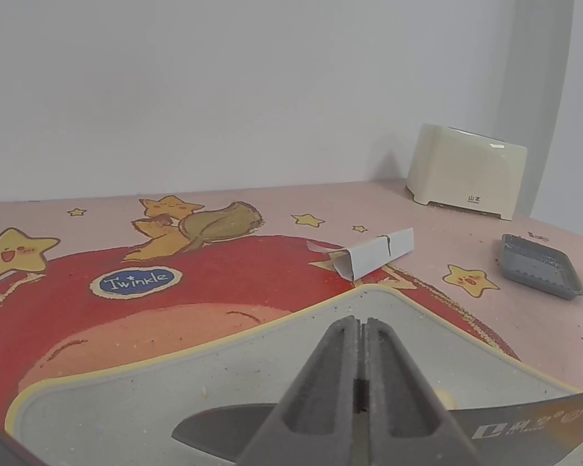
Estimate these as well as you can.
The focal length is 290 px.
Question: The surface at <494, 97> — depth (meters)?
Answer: 1.050 meters

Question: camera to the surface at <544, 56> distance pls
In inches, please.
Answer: 33.8 inches

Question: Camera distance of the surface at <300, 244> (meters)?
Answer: 0.309 meters

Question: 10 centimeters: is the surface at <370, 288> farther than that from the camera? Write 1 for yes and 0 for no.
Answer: 1

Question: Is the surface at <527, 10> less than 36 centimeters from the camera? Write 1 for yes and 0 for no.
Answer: 0

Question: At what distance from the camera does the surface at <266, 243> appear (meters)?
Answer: 0.298 meters

